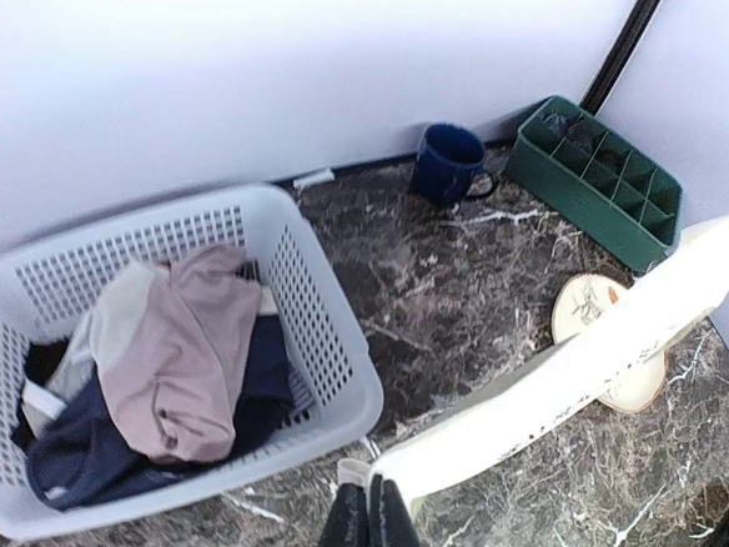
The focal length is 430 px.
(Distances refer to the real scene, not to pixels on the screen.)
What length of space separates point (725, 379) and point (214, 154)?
850mm

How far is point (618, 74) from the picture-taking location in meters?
0.688

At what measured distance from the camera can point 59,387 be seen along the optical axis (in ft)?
1.031

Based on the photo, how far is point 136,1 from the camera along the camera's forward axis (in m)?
0.307

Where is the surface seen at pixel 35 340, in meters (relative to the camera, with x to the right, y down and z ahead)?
(-0.356, 0.073, 0.366)

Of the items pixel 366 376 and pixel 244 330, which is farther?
pixel 244 330

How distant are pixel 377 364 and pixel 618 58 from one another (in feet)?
2.401

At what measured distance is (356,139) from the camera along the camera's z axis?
600mm

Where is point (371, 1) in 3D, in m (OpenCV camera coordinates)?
(0.009, -0.309, 0.422)

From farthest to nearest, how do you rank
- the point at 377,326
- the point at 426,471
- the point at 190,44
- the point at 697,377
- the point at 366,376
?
the point at 697,377
the point at 377,326
the point at 190,44
the point at 366,376
the point at 426,471

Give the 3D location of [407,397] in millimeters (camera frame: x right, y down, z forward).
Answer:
(45, 129, 434)

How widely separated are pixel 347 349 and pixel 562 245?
418 millimetres

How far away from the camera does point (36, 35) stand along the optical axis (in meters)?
0.275

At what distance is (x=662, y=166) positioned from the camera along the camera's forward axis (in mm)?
673

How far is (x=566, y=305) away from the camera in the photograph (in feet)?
1.691

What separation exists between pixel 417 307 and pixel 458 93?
13.59 inches

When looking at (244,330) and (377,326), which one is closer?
(244,330)

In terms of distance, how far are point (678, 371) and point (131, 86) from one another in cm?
80.1

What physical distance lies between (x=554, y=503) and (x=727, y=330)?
485 millimetres

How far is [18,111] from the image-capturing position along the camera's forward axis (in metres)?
0.321

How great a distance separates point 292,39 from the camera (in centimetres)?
42.3

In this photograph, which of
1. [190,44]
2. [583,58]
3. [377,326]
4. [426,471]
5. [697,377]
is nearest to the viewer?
[426,471]

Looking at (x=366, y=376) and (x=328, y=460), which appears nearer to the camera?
(x=366, y=376)
